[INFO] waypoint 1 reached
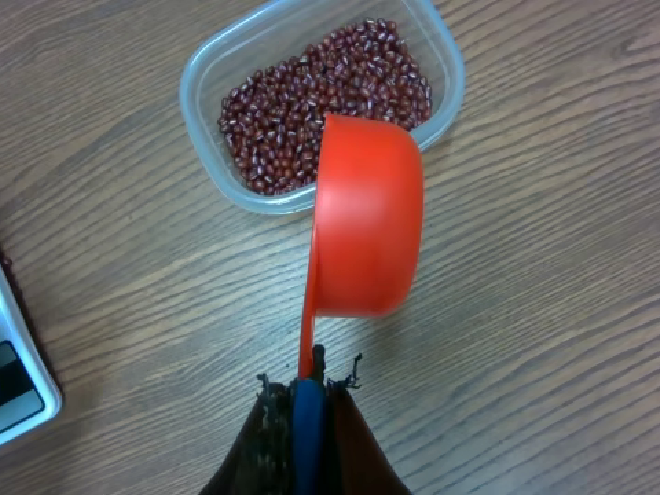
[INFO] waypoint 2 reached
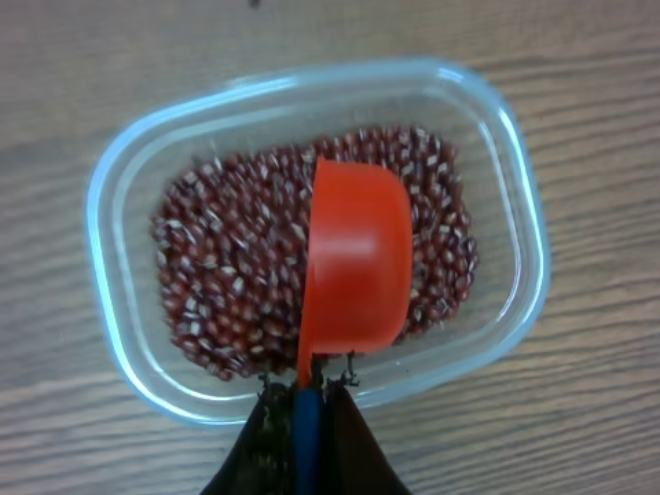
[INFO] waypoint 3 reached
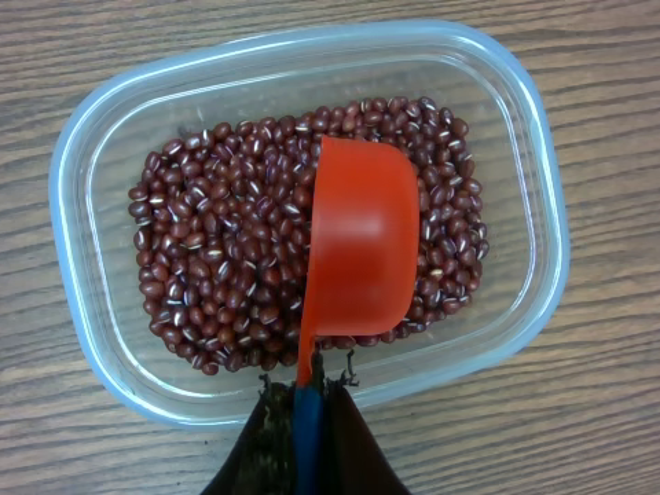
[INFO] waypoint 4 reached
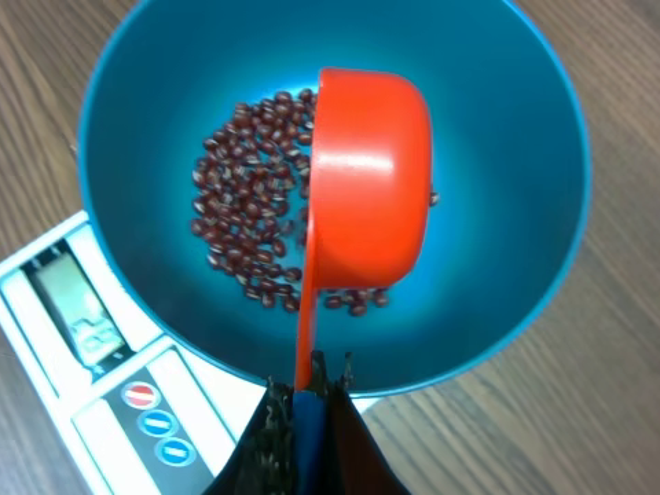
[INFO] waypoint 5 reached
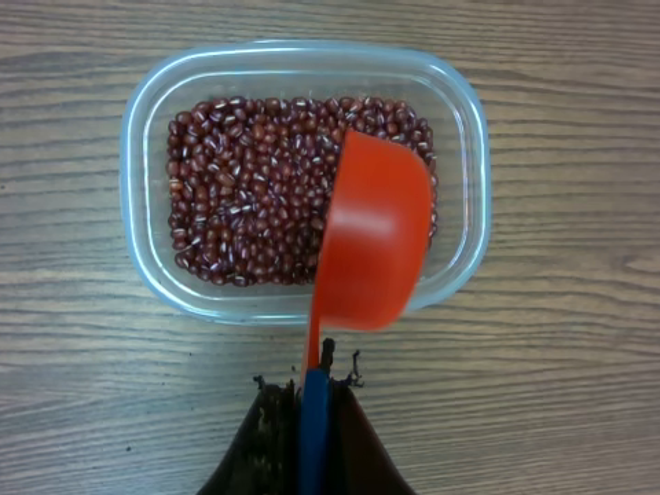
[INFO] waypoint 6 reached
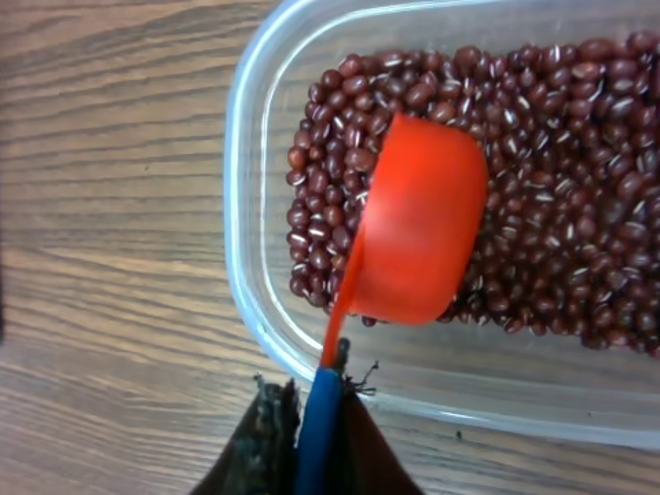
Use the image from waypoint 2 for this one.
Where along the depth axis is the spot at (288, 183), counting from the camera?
18.9 centimetres, roughly.
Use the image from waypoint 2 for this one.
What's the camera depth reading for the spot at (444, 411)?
Close to 23.2 centimetres.
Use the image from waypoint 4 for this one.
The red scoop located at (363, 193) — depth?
It's 10.3 centimetres away.
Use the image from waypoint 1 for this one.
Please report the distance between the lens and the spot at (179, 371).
It's 31.7 centimetres away.
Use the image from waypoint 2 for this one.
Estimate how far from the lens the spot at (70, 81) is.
The camera is 22.0 centimetres from the spot at (70, 81).
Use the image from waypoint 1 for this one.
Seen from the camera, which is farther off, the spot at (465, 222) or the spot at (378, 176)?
It would be the spot at (465, 222).
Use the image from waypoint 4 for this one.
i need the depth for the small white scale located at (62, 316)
Somewhere near 20.3 centimetres.
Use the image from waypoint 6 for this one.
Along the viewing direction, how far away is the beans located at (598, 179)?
Its depth is about 14.1 centimetres.
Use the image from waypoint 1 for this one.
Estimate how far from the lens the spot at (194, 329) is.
Approximately 31.9 centimetres.
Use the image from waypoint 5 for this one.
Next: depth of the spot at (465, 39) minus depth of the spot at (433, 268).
6.2 centimetres behind.
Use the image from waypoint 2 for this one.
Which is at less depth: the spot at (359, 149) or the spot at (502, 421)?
The spot at (359, 149) is nearer the lens.
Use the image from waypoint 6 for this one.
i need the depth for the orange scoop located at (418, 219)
The depth is 11.2 centimetres.
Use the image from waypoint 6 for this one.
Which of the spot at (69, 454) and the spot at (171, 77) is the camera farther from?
The spot at (69, 454), it's more distant.
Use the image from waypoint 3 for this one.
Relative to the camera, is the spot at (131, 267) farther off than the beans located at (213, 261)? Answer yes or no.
Yes.
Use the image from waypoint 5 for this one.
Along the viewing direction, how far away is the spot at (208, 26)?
25.1 centimetres, roughly.
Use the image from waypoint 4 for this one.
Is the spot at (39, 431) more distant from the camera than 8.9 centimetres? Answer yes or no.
Yes.
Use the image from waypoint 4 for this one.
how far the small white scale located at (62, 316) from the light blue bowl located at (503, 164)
I'd say 20.6 centimetres.
